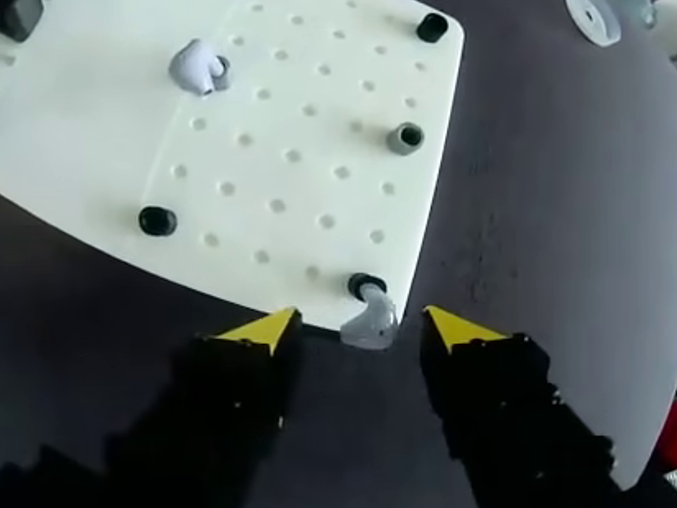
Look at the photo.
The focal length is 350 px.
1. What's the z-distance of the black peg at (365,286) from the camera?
12.4 cm.
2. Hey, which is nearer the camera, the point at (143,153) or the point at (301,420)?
The point at (143,153).
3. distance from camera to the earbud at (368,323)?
10.3 cm.
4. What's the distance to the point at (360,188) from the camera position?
13.6 cm.
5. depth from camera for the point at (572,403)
17.5 cm.
